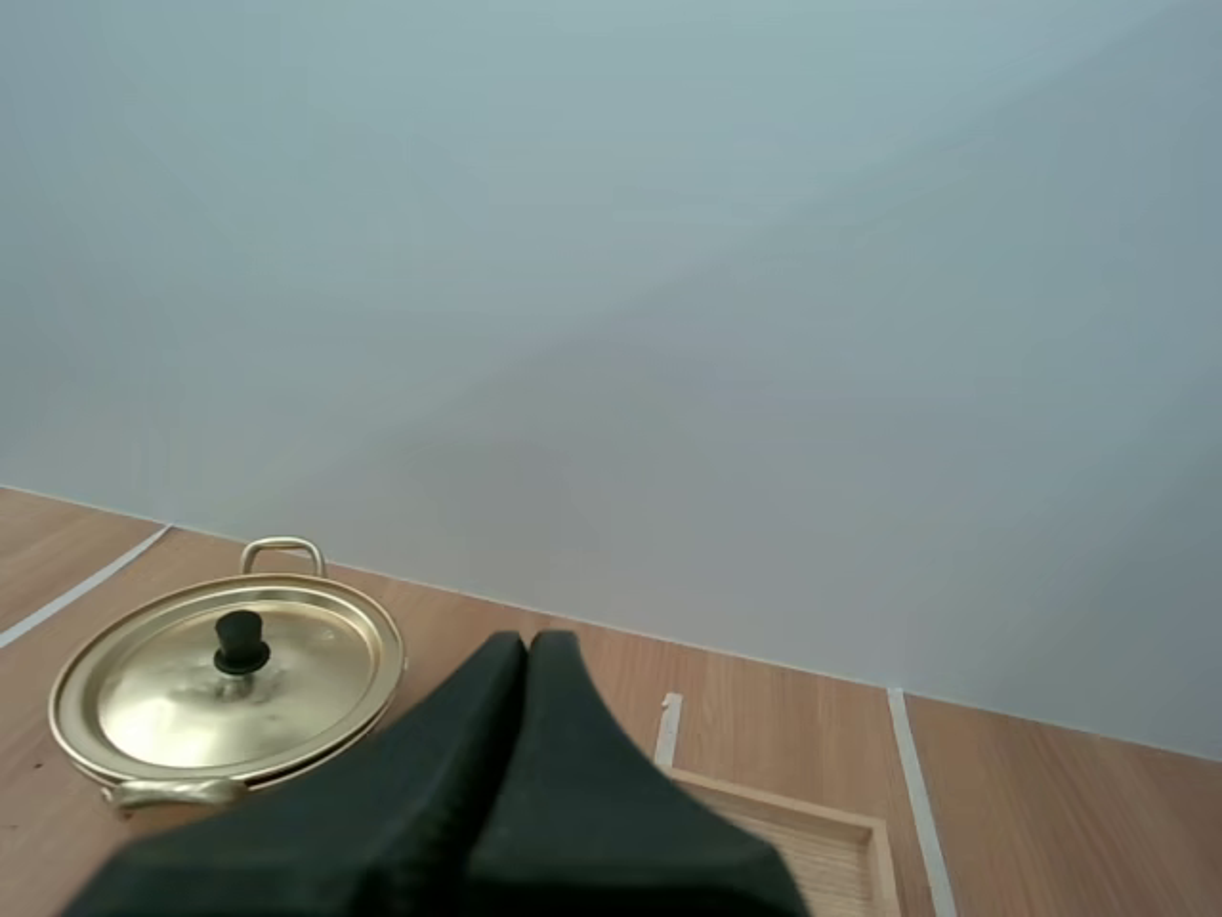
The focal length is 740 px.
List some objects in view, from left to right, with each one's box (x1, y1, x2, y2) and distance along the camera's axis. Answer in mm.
gold pot with lid: [50, 537, 405, 810]; 377 mm
wooden tray: [668, 770, 899, 917]; 407 mm

